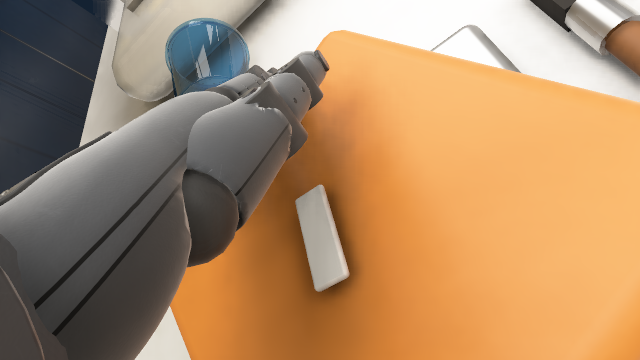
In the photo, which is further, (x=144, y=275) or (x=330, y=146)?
(x=330, y=146)

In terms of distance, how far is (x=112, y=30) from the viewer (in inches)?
39.78

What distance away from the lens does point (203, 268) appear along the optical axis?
0.731 ft

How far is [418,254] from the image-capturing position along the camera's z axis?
0.471 feet

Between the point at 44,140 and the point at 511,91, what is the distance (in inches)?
42.38

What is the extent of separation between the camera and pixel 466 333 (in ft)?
0.403

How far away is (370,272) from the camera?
153 mm

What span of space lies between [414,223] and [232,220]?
0.283ft

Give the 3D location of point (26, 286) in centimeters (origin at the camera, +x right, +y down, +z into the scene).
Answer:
(-4.2, 1.5, 5.2)

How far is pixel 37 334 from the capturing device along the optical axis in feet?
0.166

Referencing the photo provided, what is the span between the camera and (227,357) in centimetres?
18.3

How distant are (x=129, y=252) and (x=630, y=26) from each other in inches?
9.78

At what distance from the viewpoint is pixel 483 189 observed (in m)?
0.138

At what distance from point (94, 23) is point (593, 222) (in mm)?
1582

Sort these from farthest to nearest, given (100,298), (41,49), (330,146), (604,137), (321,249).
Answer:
(41,49) > (330,146) > (321,249) > (604,137) > (100,298)

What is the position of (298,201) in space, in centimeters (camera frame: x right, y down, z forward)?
(-1.1, 1.1, 18.4)

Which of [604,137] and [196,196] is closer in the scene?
[196,196]

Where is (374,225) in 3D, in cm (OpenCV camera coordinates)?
(2.4, 2.0, 16.1)

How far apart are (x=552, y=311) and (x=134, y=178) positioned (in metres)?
0.122

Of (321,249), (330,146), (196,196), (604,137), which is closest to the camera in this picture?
(196,196)

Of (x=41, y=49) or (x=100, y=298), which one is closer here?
(x=100, y=298)

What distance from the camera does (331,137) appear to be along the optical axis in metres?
0.199
